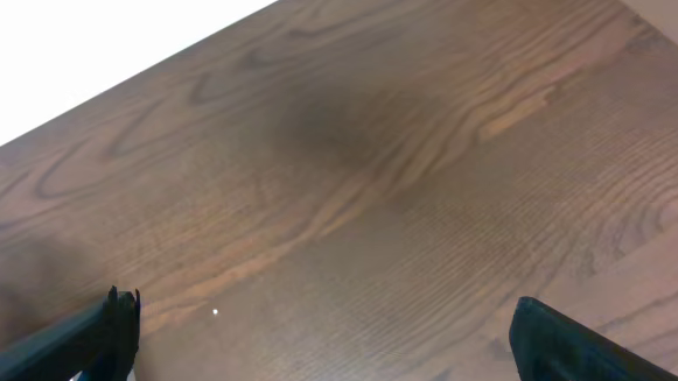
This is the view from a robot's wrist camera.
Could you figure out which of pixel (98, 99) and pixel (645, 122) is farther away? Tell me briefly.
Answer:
Probably pixel (98, 99).
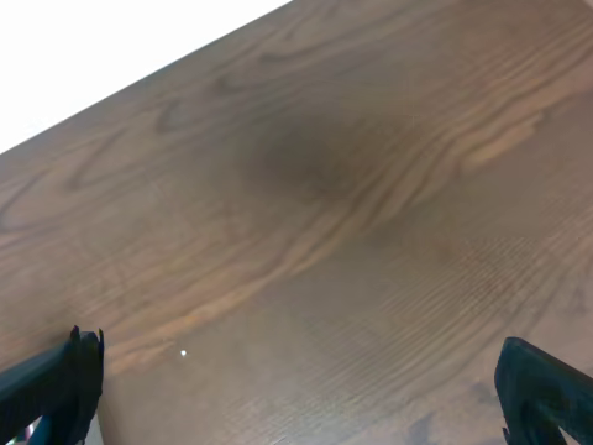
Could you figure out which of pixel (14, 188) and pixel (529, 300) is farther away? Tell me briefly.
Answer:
Probably pixel (14, 188).
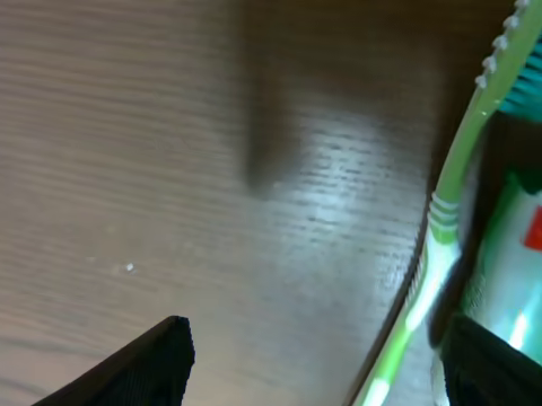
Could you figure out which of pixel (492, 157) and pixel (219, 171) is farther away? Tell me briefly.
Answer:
Probably pixel (219, 171).
